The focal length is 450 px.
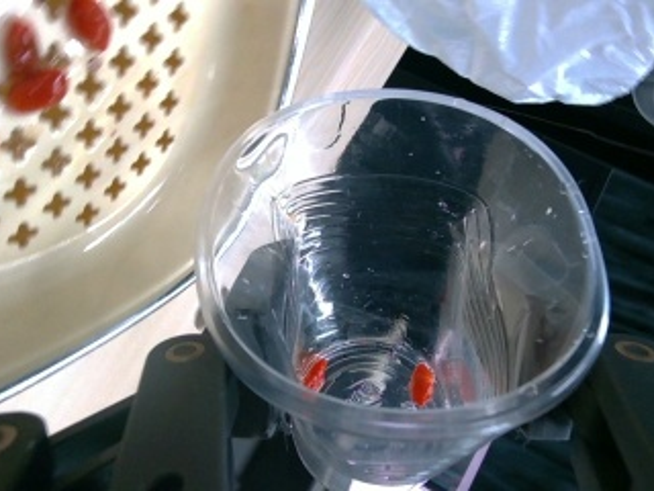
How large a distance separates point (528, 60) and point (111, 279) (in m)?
0.307

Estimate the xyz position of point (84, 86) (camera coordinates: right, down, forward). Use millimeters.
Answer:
(-126, -82, 234)

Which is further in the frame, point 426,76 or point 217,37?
point 426,76

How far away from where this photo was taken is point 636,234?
5.876 ft

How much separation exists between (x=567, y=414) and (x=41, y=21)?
246 mm

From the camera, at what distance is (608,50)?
20.6 centimetres

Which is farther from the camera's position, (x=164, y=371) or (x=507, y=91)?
(x=507, y=91)

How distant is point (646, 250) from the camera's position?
1789mm

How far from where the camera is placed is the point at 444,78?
5.446 ft

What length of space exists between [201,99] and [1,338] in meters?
0.194

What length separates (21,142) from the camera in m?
0.221

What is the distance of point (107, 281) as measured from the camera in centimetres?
32.7

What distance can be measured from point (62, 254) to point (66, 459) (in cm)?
25.4

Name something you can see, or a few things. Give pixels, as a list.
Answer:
- clear plastic cup (401, 297)

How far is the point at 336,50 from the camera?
0.443 meters

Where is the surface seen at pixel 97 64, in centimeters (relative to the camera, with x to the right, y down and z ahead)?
(-11.9, -9.4, 23.4)

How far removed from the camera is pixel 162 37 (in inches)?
10.24

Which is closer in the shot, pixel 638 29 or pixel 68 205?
pixel 638 29
